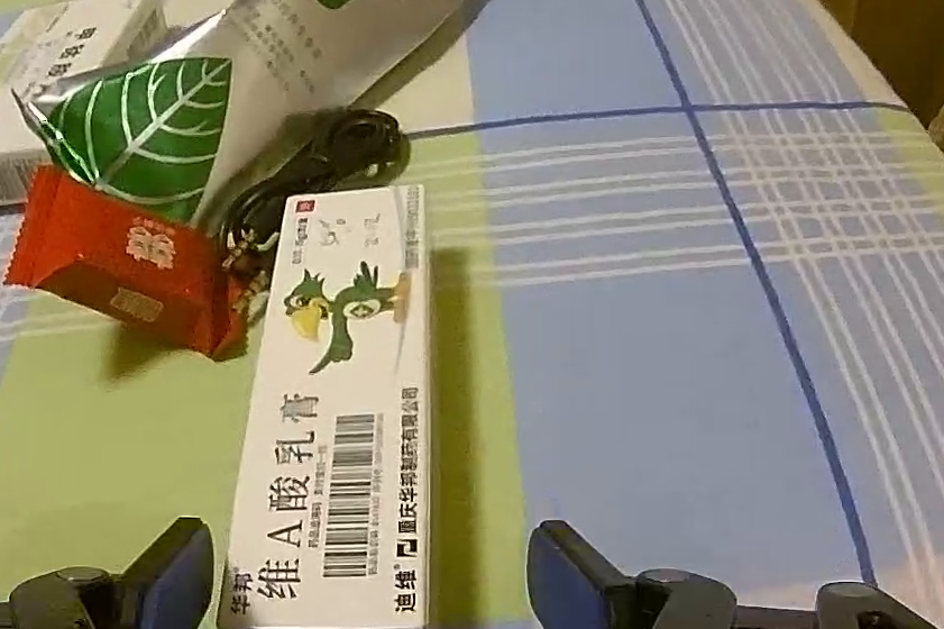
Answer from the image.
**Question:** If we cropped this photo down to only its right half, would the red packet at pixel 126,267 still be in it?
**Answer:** no

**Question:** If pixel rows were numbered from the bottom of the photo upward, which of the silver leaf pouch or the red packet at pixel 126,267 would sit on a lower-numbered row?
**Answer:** the red packet

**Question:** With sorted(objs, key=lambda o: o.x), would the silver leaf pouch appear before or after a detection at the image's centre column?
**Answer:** before

